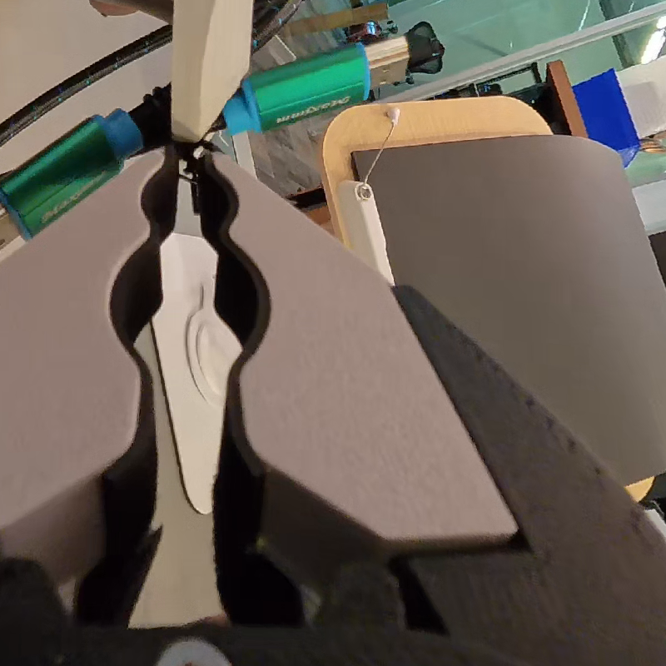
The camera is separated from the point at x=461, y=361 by 90 millimeters.
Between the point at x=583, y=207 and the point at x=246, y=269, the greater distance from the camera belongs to the point at x=583, y=207.
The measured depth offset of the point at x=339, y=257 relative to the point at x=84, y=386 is 26 millimeters.
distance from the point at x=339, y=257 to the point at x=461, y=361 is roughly 24 millimeters
